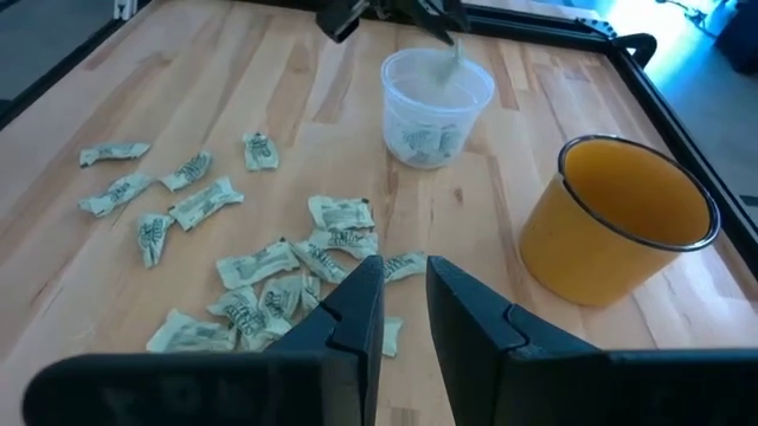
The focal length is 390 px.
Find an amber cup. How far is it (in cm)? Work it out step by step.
Position in the image: (624, 212)
Endpoints: (585, 305), (657, 153)
Size in pixels = sqrt((657 - 585)^2 + (305 - 153)^2) = 168 px
Actual size ≈ 13.2 cm
Distance = focal length * actual size / size in pixels = 390 * 13.2 / 168 = 30.6 cm
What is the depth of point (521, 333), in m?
0.063
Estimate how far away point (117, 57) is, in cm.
46.7
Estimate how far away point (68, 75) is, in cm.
43.3
